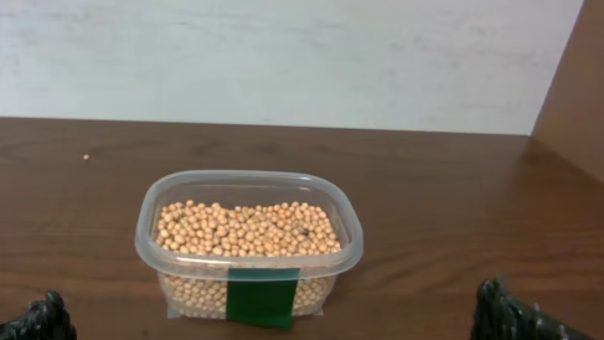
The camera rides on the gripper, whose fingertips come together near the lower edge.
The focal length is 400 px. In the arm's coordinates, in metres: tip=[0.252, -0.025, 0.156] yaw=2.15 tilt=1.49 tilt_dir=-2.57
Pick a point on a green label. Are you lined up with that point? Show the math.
Green label: at (262, 297)
Spot straight below the gripper: below the image
Offset right in the image ~ 0.007 m
Offset up in the image ~ 0.134 m
Image right, in the arm's axes = (cos(yaw), sin(yaw)) = (cos(2.15), sin(2.15)) = (-0.547, 0.837)
Image up, in the arm's axes = (-sin(yaw), cos(yaw)) = (-0.837, -0.547)
Move = offset right * image right + offset up * image up = 0.007 * (-0.547, 0.837) + 0.134 * (-0.837, -0.547) = (-0.116, -0.067) m
New position = tip + move = (0.252, -0.025) + (-0.116, -0.067) = (0.136, -0.092) m
Distance to move = sqrt((-0.116)**2 + (-0.067)**2) = 0.134 m
Lined up (within 0.02 m)? 0.134 >= 0.02, so no
